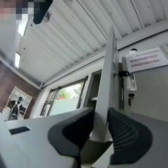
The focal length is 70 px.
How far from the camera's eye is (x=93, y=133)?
0.112m

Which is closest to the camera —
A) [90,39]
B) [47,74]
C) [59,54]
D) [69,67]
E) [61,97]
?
[90,39]

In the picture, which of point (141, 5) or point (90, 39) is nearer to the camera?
point (141, 5)

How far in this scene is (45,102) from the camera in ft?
12.134

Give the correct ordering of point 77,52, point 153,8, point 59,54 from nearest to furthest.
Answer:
1. point 153,8
2. point 77,52
3. point 59,54

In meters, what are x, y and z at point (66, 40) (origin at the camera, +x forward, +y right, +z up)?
(1.619, -0.446, 0.999)

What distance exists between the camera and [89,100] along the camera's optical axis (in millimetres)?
554

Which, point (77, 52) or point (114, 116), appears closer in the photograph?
point (114, 116)

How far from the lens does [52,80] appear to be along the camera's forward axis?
333.7 centimetres

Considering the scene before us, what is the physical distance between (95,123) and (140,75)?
30.3cm

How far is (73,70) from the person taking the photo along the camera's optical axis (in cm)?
220.0

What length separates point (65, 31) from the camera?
143.1 cm

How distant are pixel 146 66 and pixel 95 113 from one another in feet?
1.114

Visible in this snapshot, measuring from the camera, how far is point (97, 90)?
0.618 m

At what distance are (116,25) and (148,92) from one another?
1.376 meters

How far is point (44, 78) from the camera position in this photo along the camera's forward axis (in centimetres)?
381.4

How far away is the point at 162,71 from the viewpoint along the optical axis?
209 millimetres

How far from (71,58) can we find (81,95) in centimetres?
105.9

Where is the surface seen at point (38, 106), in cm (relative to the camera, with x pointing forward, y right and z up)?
(345.7, -217.4, -108.8)

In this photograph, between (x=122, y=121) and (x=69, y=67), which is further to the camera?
(x=69, y=67)

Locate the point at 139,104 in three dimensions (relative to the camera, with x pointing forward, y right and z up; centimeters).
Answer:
(23.3, 19.9, -8.4)

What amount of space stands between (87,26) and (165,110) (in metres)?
1.605

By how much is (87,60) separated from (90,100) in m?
1.356
